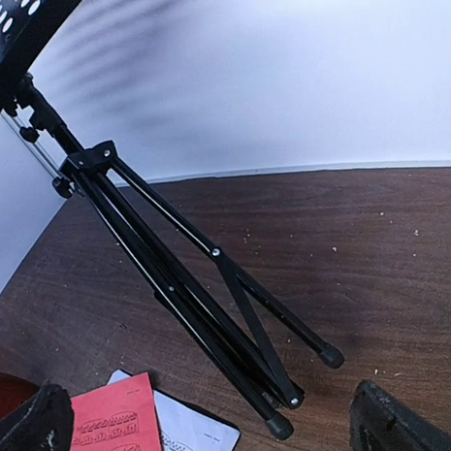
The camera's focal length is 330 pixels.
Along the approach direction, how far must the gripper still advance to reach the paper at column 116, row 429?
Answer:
About 16.5 cm, forward only.
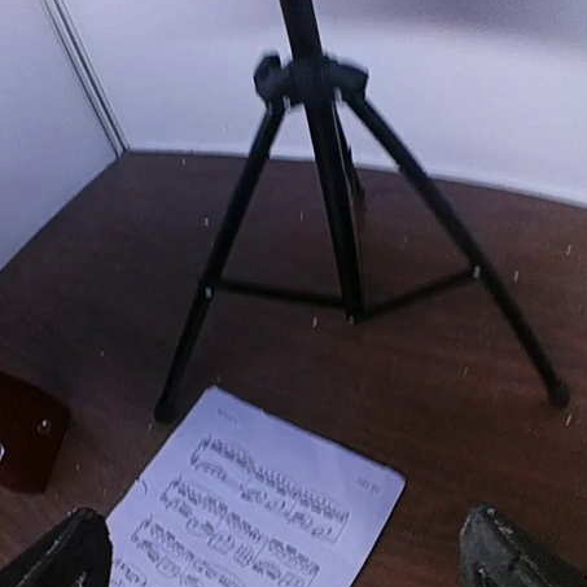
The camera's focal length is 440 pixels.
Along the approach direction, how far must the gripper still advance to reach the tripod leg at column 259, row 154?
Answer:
About 22.4 cm, forward only.
